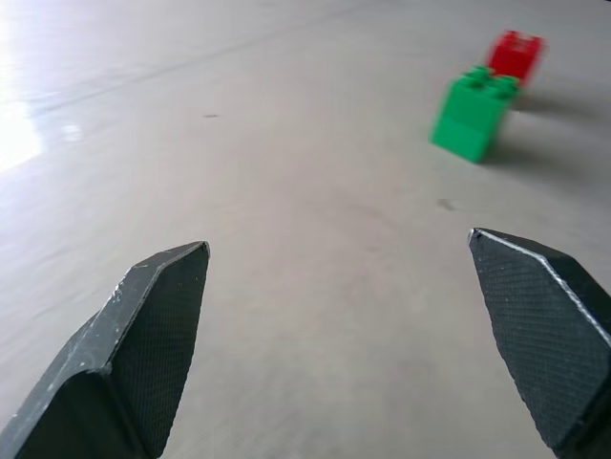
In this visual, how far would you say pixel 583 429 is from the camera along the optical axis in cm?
6.2

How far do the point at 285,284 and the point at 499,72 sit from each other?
0.703 feet

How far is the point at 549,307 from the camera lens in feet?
0.230

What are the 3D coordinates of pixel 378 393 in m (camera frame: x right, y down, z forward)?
(0.023, 0.052, 0.120)

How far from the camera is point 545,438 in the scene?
7.1cm

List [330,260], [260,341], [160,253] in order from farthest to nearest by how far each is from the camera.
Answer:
[330,260], [260,341], [160,253]

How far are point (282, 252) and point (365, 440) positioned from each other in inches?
3.13

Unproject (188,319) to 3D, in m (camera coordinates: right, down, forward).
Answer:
(-0.027, 0.020, 0.085)

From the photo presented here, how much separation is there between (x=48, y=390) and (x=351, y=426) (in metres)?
0.085

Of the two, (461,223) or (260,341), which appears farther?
(461,223)

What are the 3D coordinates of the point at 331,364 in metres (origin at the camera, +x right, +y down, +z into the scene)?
(0.009, 0.045, 0.127)

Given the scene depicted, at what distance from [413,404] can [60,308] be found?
12.8 centimetres

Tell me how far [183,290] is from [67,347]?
2.6 cm

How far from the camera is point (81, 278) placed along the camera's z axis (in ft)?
0.481

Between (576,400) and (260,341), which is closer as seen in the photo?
(576,400)

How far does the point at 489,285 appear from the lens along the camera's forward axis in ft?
0.308

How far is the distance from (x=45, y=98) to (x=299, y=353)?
0.829 feet

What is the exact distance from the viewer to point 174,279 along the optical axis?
78 mm

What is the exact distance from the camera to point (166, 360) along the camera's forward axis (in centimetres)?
7.3

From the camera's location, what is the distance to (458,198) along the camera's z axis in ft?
0.653

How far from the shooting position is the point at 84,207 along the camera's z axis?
0.577 ft

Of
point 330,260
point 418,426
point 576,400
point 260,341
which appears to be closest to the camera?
point 576,400

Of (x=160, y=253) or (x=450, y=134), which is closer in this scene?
(x=160, y=253)
